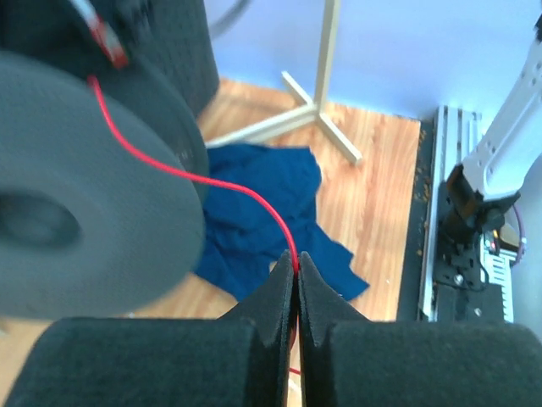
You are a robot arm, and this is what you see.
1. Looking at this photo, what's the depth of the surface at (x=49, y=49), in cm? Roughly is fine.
20 centimeters
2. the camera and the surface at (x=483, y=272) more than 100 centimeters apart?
no
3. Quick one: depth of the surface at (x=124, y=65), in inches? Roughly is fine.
8 inches
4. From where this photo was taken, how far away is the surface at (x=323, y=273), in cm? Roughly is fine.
52 centimeters
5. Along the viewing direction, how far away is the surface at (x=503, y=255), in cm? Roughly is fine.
56 centimeters
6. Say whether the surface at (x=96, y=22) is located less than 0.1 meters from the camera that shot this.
no
